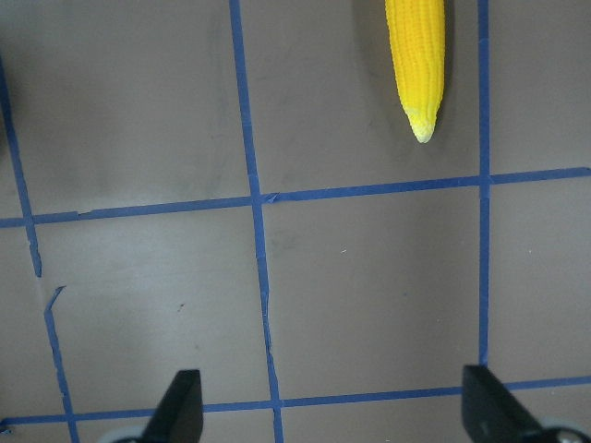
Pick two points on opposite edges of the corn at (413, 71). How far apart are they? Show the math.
Real size: about 4.4 cm
Endpoints: (394, 71), (444, 71)
Apparent size = 444 - 394 = 50 px
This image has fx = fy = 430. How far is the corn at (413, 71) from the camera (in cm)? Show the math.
Distance = focal length * real size / apparent size = 430 * 4.4 / 50 = 37.8 cm
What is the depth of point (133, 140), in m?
0.436
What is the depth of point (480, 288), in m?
0.465
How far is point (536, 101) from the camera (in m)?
0.423
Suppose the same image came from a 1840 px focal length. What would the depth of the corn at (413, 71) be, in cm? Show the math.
Distance = focal length * real size / apparent size = 1840 * 4.4 / 50 = 161.9 cm
